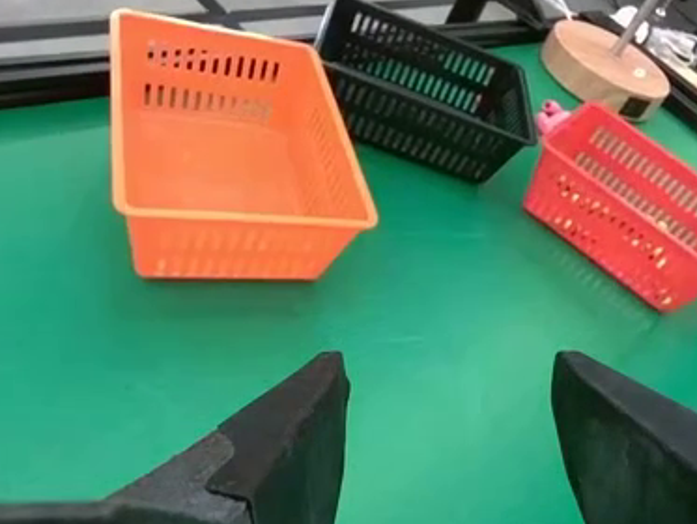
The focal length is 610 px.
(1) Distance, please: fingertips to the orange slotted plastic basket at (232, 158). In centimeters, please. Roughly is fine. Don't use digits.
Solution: twenty-nine centimetres
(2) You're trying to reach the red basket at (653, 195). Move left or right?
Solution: right
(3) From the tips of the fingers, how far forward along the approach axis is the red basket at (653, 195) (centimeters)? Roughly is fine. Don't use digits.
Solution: thirty-eight centimetres
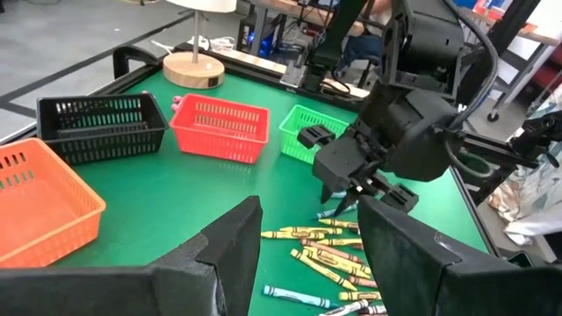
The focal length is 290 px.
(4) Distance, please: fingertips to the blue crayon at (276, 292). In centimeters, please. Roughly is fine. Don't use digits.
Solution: twenty-five centimetres
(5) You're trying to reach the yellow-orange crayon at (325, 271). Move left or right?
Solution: right
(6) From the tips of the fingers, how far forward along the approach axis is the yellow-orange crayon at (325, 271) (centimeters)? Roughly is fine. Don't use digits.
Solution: nineteen centimetres
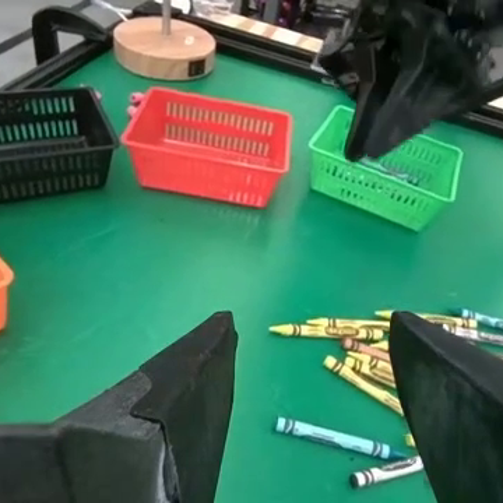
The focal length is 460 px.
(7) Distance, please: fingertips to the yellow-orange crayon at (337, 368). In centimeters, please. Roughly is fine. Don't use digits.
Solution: twenty-four centimetres
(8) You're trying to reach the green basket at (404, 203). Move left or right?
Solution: right
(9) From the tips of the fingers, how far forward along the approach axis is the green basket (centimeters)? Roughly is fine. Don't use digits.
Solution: thirty-five centimetres
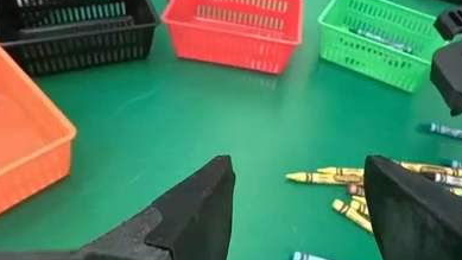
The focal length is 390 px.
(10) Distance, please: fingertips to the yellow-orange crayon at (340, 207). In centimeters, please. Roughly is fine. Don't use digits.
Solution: twenty-five centimetres
